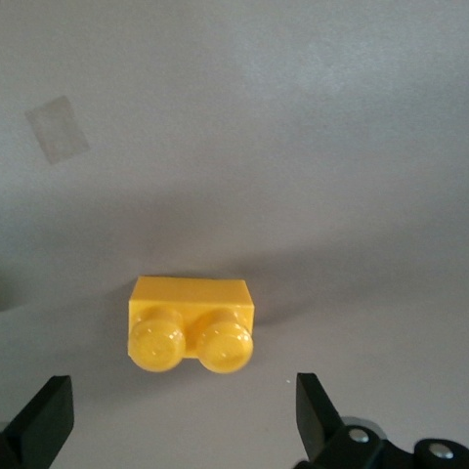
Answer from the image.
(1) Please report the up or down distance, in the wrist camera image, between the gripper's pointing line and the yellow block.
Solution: Up: 0.8 inches
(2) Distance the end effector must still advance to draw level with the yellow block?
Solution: Around 1.0 inches
